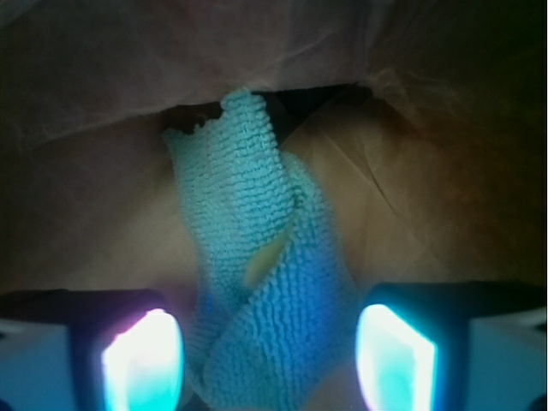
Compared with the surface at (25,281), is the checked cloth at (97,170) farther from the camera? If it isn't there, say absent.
absent
